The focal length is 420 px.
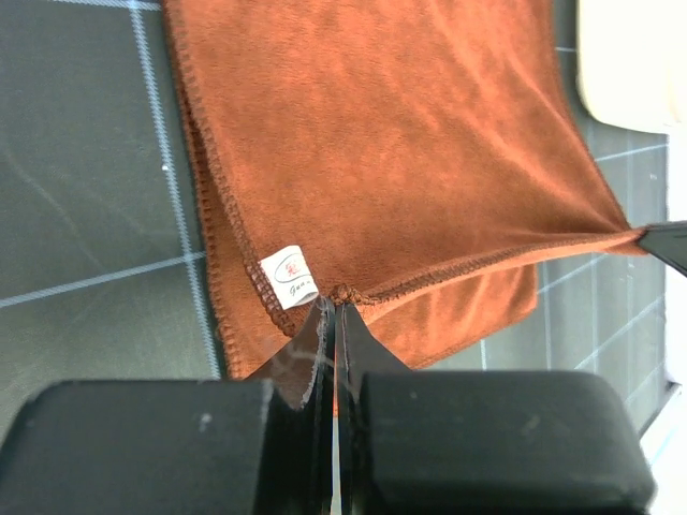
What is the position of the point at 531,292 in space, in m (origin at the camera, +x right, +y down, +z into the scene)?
(0.156, 0.027, 0.350)

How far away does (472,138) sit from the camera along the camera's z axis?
0.28m

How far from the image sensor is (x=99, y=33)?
6.57 inches

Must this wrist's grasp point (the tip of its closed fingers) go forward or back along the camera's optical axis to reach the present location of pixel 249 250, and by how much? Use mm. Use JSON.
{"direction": "forward", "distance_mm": 43}

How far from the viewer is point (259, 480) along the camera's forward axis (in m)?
0.03

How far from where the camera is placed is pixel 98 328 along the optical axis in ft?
0.57

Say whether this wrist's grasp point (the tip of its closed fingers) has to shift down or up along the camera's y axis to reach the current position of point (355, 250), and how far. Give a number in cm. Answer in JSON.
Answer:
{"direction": "up", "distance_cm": 2.3}

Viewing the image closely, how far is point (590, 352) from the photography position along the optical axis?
475 mm

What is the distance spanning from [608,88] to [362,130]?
0.30 meters

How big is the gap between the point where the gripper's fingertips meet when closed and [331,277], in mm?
57

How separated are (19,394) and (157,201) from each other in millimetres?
92

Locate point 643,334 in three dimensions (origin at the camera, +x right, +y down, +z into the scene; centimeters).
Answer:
(41.5, 10.3, 57.8)

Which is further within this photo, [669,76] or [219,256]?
[669,76]

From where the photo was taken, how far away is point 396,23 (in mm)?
247

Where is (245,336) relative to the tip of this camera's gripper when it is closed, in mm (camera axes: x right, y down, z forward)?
(-46, 20, 60)

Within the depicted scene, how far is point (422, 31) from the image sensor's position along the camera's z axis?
10.16 inches

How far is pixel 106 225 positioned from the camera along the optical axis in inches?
6.84

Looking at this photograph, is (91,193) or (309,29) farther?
(309,29)

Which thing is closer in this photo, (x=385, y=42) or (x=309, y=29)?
(x=309, y=29)

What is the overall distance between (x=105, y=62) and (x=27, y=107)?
34mm

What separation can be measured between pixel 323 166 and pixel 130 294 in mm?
110

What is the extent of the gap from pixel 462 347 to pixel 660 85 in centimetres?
28.3

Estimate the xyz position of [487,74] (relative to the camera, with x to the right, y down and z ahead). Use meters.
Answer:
(0.102, -0.131, 0.296)

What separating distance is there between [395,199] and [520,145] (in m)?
0.12

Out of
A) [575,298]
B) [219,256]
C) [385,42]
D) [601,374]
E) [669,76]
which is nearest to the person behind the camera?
[219,256]

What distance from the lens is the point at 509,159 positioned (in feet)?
0.94

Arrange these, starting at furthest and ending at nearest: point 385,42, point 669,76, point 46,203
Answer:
point 669,76, point 385,42, point 46,203
